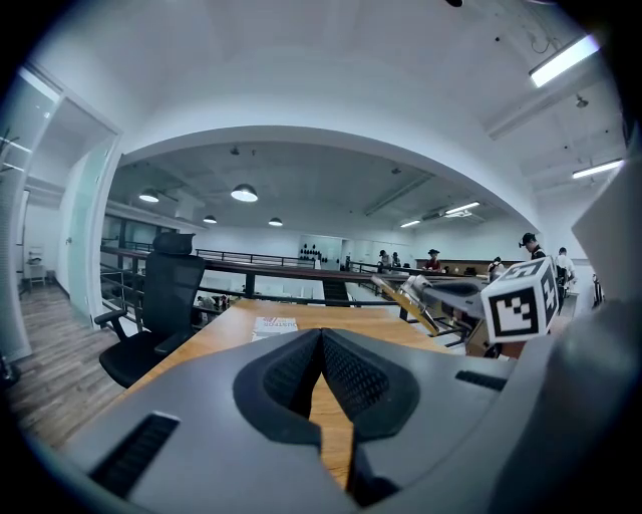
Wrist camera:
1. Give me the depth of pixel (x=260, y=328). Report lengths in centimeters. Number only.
53.0
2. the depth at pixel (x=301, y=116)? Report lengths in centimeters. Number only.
114.1
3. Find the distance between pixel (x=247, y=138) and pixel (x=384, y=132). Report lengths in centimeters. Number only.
141.3
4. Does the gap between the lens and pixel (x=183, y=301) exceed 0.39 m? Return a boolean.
True
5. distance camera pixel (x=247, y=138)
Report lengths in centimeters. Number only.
123.4
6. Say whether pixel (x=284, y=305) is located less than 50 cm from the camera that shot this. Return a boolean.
False
